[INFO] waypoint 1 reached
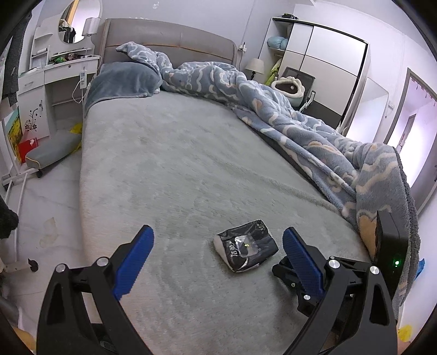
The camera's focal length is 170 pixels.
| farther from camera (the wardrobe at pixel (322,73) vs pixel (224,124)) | The wardrobe at pixel (322,73). |
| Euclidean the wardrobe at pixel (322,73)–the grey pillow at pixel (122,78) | 211.9 centimetres. |
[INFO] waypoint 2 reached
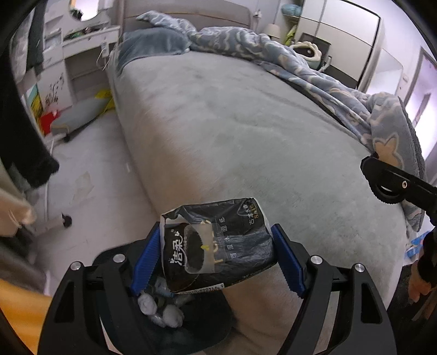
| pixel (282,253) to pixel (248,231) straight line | 2.6 centimetres. |
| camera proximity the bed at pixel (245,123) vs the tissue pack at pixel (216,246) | The tissue pack. |
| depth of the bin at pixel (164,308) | 37.0 centimetres. |
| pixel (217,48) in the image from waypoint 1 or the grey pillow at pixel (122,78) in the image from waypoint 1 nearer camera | The grey pillow at pixel (122,78) in the image from waypoint 1. |
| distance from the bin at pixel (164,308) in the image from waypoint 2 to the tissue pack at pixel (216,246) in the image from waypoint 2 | 46.4 centimetres. |
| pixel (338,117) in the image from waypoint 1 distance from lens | 149.8 centimetres. |
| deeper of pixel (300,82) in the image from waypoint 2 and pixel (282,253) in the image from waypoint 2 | Pixel (300,82) in the image from waypoint 2. |
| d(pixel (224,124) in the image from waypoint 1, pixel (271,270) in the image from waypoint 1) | 49.1 centimetres. |
